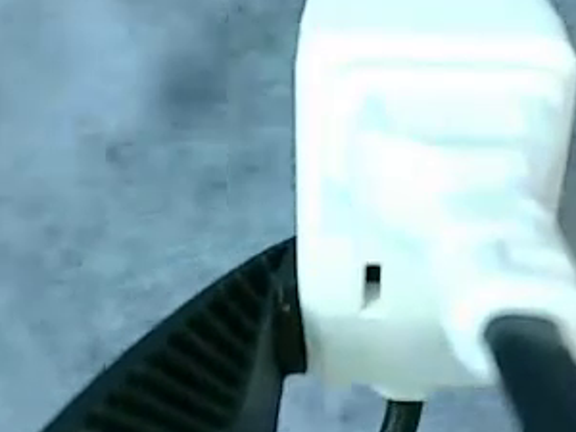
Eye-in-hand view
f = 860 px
**Question:** Between point <239, 225> and the white outlet block seen at <431, 127>, which is further from where the shot was taken?
a: the white outlet block seen at <431, 127>
b: point <239, 225>
**Answer:** b: point <239, 225>

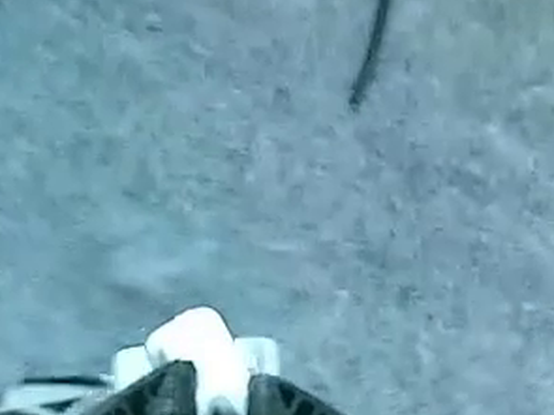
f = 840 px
**Question:** Between point <496, 342> and the white two-prong plug seen at <190, 350>, which is further from where the shot was taken?
a: the white two-prong plug seen at <190, 350>
b: point <496, 342>
**Answer:** b: point <496, 342>

